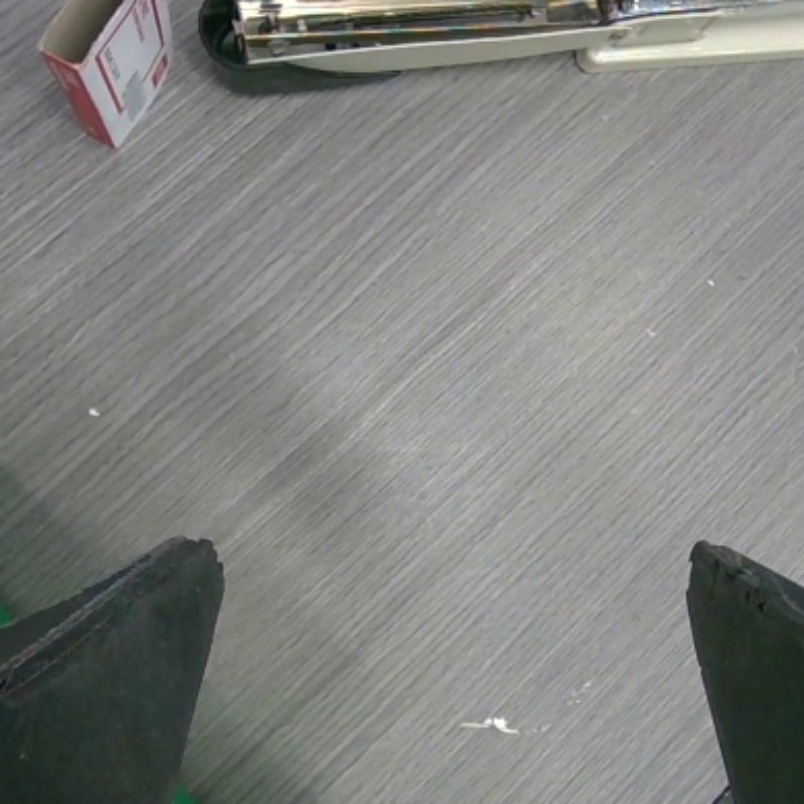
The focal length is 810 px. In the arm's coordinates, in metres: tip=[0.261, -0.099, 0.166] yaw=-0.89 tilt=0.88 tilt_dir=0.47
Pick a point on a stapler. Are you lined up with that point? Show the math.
Stapler: pixel (689, 11)
Going straight down, the gripper lands at: (350, 497)
Gap right in the image ~ 0.120 m
Gap up in the image ~ 0.178 m
Image right, in the arm's axes = (cos(yaw), sin(yaw)) = (cos(-0.89), sin(-0.89)) = (0.629, -0.777)
Image up, in the arm's axes = (-sin(yaw), cos(yaw)) = (0.777, 0.629)
Move = gap right * image right + gap up * image up = 0.120 * (0.629, -0.777) + 0.178 * (0.777, 0.629) = (0.214, 0.019) m
Goal = tip + move = (0.261, -0.099) + (0.214, 0.019) = (0.475, -0.080) m
Length of the move = sqrt(0.214**2 + 0.019**2) = 0.215 m
Lined up (within 0.02 m)? 0.215 >= 0.02, so no
